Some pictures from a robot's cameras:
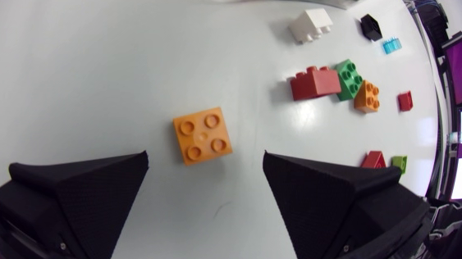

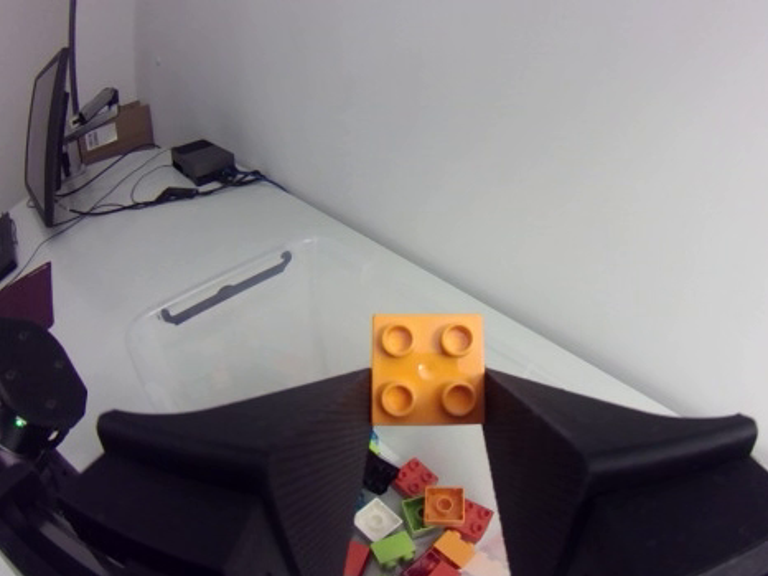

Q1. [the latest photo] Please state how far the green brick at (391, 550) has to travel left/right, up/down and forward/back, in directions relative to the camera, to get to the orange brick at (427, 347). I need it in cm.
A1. Right: 3.1 centimetres, then up: 19.0 centimetres, then back: 13.4 centimetres

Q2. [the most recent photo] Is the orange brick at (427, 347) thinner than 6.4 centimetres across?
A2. Yes

